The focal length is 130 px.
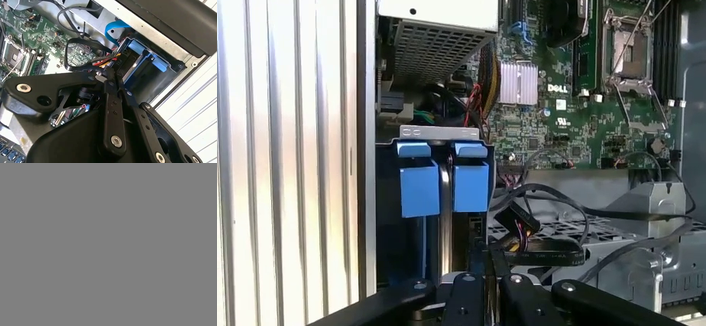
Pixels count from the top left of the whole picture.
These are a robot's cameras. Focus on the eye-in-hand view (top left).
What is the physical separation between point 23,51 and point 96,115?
35.9cm

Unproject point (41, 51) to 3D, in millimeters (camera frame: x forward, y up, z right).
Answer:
(340, 75, -168)

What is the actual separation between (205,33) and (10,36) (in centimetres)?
42.2

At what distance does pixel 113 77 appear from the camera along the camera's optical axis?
0.14m

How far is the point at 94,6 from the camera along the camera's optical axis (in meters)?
0.19

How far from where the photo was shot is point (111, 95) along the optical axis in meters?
0.10

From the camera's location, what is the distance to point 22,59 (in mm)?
364

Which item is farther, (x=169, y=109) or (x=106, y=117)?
(x=169, y=109)

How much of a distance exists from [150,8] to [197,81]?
236mm

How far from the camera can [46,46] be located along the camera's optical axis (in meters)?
0.33

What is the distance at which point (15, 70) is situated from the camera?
38.5 cm

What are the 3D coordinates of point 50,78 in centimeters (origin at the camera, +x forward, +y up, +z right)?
(8.9, 0.2, -3.8)

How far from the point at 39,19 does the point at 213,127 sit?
0.48m

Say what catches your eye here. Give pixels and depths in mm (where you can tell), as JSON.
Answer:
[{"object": "flat blue wire", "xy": [115, 24]}, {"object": "black plug", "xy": [118, 63], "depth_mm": 160}]

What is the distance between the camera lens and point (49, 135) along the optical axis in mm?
61

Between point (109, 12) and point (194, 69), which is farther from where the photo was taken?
point (109, 12)

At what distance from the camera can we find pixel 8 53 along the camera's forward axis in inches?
14.62

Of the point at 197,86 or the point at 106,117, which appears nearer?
the point at 106,117
